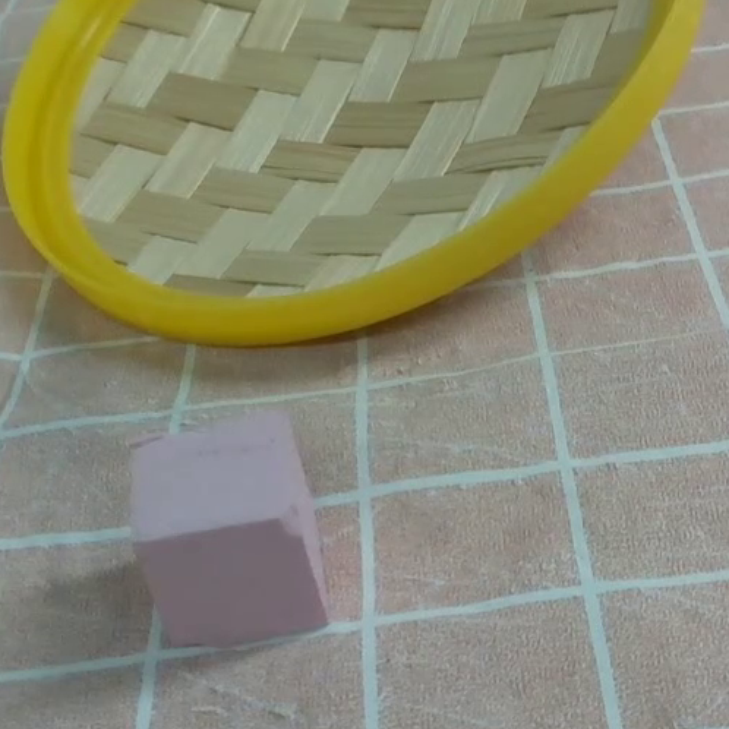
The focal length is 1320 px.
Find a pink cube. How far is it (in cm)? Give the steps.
Pixel: (227, 546)
Edge pixels: (205, 429), (247, 641)
Apparent size = √((247 - 205)² + (641 - 429)²) = 216 px
True size ≈ 4.6 cm
Depth = focal length · true size / apparent size = 1320 · 4.6 / 216 = 28.1 cm
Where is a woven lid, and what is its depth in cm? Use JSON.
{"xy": [344, 88], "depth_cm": 42.2}
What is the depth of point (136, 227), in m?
0.41
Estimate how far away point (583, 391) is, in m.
0.33
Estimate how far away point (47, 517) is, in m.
0.33
